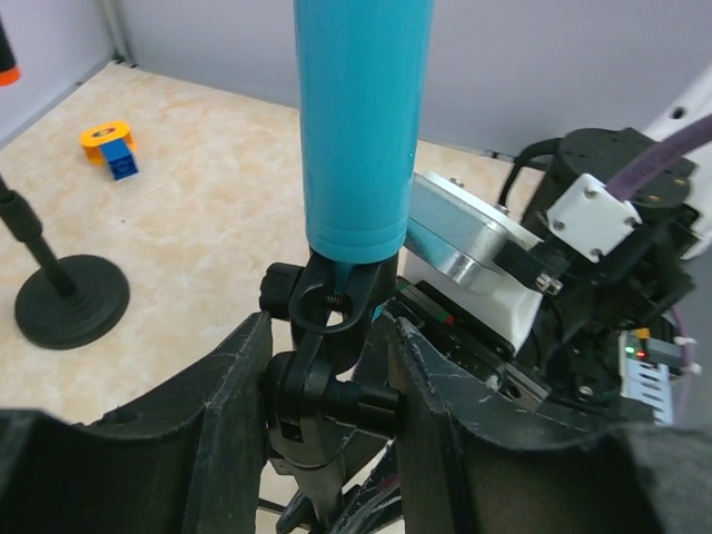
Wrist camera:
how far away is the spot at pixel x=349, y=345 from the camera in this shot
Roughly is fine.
13 cm.
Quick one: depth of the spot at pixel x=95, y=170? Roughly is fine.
60 cm.
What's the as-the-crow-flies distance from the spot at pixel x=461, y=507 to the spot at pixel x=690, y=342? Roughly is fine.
55 cm.
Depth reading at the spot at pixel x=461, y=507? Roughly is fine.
6 cm.
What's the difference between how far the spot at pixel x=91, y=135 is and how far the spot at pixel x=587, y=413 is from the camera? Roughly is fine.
14 cm.
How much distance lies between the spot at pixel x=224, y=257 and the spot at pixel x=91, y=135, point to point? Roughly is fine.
26 cm.
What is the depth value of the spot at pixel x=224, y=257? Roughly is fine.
53 cm.
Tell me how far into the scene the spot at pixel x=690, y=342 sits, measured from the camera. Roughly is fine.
50 cm.
